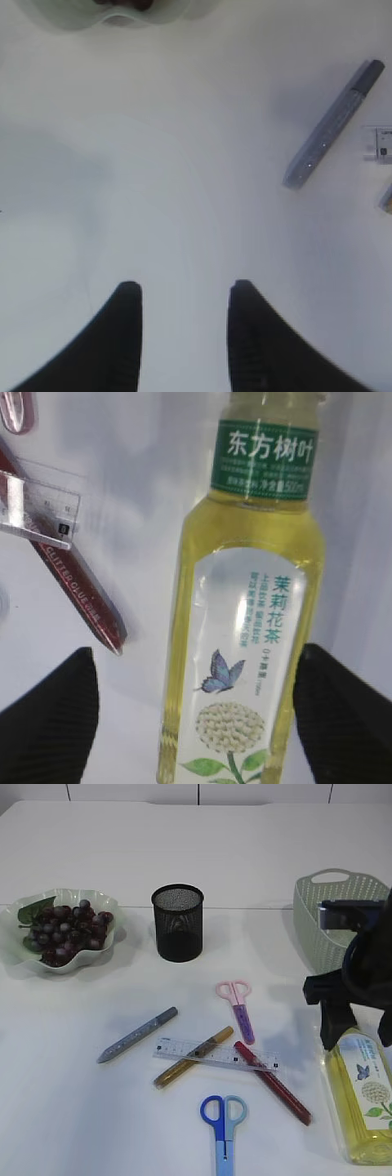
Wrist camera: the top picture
Query: How wide is the silver glue at [332, 123] where the fingers would close on it? [millimeters]
Result: About 19 mm across.
Query: What would the silver glue at [332, 123] measure tip to tip? [millimeters]
Result: I'd guess 129 mm.
